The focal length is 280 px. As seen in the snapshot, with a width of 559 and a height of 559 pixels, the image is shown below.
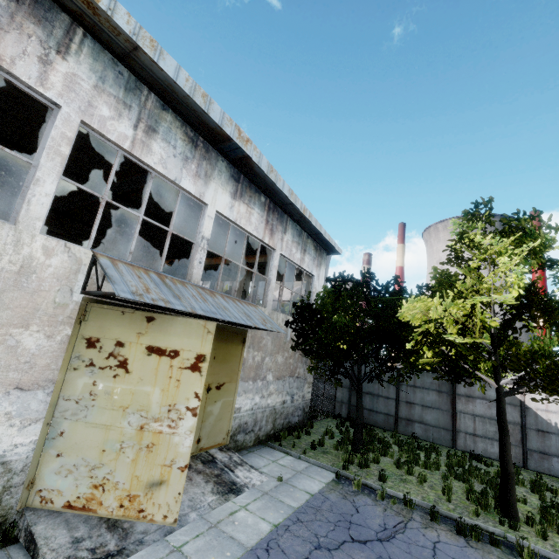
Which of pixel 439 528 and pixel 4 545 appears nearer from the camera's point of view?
pixel 4 545

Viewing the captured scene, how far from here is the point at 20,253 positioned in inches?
203

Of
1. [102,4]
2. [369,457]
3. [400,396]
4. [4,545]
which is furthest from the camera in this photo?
[400,396]

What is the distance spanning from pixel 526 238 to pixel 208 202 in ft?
35.5

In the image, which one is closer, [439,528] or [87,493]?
[87,493]

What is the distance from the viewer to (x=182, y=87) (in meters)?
7.27

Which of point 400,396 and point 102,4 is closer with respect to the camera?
point 102,4

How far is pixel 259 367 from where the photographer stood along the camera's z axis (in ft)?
37.2

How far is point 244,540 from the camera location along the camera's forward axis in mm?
5789

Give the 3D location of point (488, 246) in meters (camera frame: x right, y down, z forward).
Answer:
(7.46, -1.17, 9.96)

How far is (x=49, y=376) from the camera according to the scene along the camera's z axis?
18.1 feet

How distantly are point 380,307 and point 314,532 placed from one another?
28.3 feet

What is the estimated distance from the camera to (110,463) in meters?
5.41

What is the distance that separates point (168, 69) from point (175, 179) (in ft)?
8.47

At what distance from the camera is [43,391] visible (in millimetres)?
5430

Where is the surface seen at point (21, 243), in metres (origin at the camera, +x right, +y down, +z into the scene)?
(-4.76, -0.67, 5.16)

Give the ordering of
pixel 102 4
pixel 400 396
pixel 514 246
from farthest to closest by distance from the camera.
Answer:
1. pixel 400 396
2. pixel 514 246
3. pixel 102 4

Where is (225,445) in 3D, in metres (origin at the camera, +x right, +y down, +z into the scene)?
(-1.85, 5.72, 9.60)

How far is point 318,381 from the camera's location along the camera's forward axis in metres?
19.8

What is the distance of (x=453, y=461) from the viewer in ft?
39.1

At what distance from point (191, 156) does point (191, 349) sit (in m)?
5.82

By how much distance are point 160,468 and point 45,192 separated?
5829 millimetres

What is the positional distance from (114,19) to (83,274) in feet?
17.7
